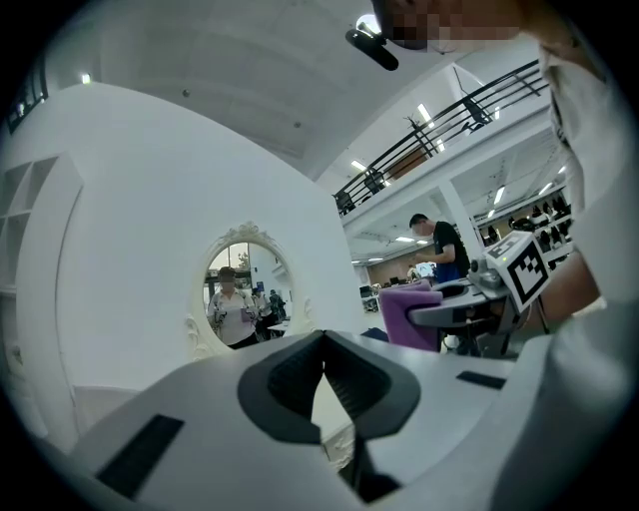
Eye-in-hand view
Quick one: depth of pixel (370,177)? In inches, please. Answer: Pixel (370,177) sits about 123 in away.
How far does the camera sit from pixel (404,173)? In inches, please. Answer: 99 in.
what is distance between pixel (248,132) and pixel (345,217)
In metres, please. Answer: Roughly 3.69 m in a straight line.
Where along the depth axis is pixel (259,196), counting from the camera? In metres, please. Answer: It's about 0.86 m away.
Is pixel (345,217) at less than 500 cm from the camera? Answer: yes
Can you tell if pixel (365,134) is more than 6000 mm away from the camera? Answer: no
